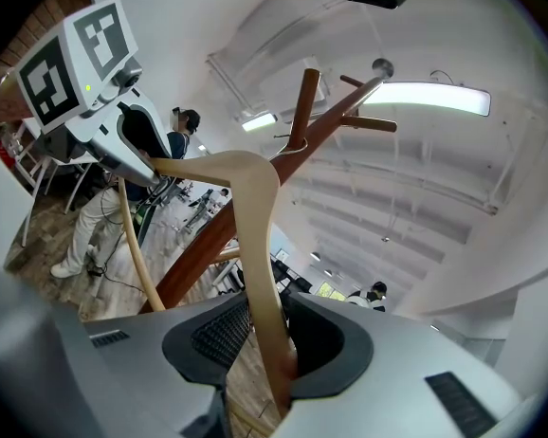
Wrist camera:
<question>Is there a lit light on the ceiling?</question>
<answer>Yes, there is a lit light on the ceiling.</answer>
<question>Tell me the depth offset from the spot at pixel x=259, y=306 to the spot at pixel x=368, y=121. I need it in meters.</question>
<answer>0.066 meters</answer>
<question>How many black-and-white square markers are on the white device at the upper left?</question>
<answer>There are two black-and-white square markers on it.</answer>
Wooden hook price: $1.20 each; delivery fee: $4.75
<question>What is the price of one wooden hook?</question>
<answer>$1.20</answer>
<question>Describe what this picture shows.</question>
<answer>A wide-angle view from a gripper shows its dark jaws near a curved light-wood piece, with a reddish-brown wooden stand with pegs behind it, a person on the left, and a large room with a white ceiling.</answer>
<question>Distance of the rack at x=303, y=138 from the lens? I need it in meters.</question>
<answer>0.152 meters</answer>
